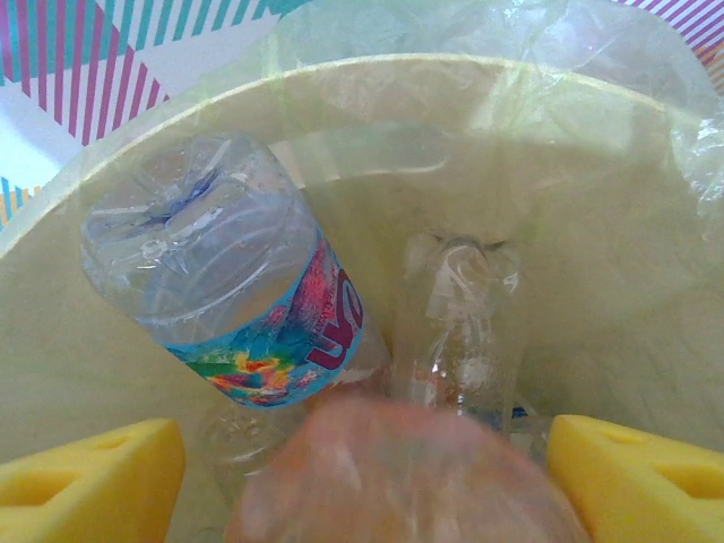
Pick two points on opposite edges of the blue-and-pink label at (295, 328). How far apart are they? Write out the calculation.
Real size ≈ 6.1 cm
Edges: (216, 387), (352, 287)
Apparent size = √((352 - 216)² + (387 - 287)²) = 169 px
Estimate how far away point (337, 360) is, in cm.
16.4
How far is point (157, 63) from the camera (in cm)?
26.9
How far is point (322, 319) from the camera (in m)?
0.152
